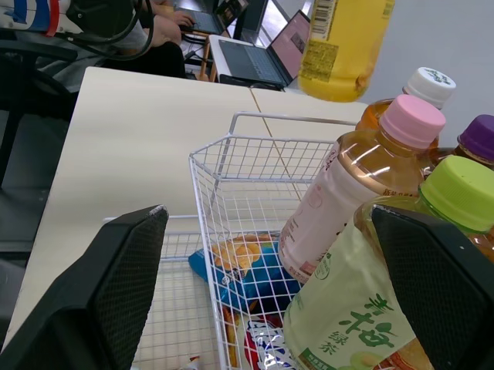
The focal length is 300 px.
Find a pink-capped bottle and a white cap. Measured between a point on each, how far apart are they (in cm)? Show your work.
Pink-capped bottle: pixel (367, 165), depth: about 17.4 cm
White cap: pixel (428, 84), depth: about 20.1 cm
Offset across the image: about 7.7 cm
Depth offset = 20.1 - 17.4 = 2.7 cm
Distance = sqrt(offset across the image^2 + depth offset^2) = sqrt(7.7^2 + 2.7^2) = 8.2 cm
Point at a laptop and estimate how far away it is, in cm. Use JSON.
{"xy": [275, 65], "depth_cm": 120.7}
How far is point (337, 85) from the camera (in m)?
0.234
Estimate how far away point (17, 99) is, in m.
0.924
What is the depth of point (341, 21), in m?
0.209
